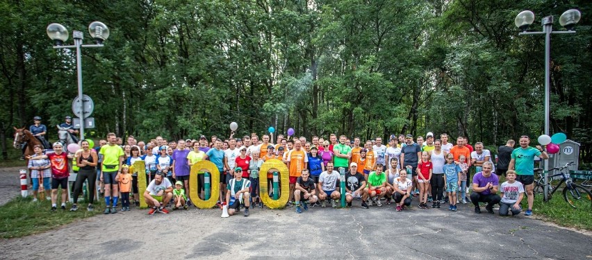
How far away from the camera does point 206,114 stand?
677 inches

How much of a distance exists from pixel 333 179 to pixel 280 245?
10.6 ft

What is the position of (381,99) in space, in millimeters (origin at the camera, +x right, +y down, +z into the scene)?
(4706, -1690, 16391)

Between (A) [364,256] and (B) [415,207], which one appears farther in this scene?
(B) [415,207]

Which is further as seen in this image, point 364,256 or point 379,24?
point 379,24

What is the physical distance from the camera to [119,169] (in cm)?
786

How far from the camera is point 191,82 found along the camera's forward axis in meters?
16.5

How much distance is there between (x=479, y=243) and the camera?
206 inches

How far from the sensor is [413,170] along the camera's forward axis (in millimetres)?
8633

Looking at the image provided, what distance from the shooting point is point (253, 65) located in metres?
17.7

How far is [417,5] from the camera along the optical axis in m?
17.0

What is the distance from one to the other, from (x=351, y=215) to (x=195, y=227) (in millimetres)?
3554

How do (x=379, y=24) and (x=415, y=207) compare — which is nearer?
(x=415, y=207)

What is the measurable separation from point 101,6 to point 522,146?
772 inches

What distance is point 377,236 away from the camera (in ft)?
18.5

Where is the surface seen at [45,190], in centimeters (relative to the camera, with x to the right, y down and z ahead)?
(-718, 173, 850)

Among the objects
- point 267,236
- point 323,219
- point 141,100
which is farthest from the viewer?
point 141,100

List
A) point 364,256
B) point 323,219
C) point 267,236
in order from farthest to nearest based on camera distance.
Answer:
point 323,219 → point 267,236 → point 364,256

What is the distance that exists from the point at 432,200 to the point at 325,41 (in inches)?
449

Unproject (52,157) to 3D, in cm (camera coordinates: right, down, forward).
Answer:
(-621, 71, 756)

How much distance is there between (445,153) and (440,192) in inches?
45.4

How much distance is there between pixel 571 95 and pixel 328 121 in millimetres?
11872

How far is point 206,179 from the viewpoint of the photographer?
7.83m
